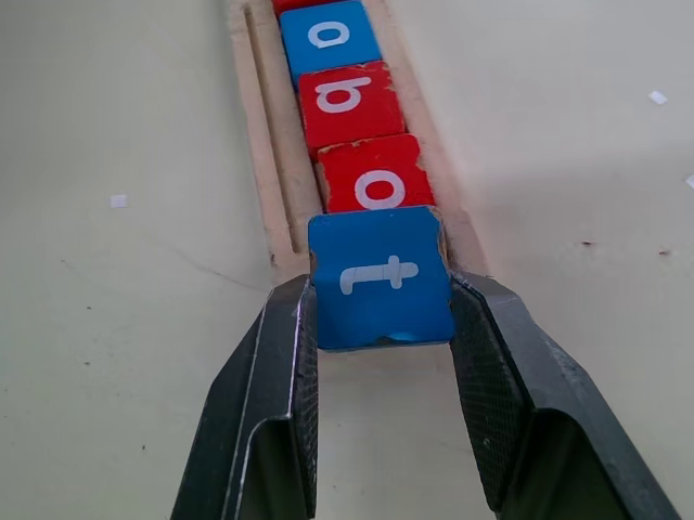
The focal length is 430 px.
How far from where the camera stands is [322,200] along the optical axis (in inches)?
5.20

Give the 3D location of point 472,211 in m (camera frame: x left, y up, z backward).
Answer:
(-0.041, 0.015, -0.134)

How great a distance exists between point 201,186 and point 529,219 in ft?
0.348

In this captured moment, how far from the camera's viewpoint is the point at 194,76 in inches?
6.23

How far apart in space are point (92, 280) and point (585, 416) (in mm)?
134

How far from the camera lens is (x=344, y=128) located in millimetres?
133

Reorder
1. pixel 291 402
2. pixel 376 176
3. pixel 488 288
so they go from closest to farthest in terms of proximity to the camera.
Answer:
pixel 291 402
pixel 488 288
pixel 376 176

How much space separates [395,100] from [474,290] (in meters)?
0.077

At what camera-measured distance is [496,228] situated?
132mm

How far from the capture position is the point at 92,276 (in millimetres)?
132

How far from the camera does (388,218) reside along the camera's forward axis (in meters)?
0.101

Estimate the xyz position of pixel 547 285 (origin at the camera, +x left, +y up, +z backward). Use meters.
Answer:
(-0.060, -0.007, -0.124)

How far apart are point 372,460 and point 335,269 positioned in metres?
0.045

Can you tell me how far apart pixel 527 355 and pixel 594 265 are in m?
0.079

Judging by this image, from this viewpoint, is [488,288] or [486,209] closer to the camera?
[488,288]

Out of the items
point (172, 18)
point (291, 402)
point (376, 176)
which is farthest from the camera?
point (172, 18)

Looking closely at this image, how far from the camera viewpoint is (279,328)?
0.074m

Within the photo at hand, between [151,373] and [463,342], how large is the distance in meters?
0.087

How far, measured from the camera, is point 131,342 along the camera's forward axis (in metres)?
0.124

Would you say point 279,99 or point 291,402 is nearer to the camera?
point 291,402

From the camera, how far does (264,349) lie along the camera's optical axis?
0.069 meters

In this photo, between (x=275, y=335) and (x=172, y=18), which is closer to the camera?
(x=275, y=335)

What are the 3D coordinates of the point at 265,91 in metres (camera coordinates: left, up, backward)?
(0.027, 0.060, -0.150)
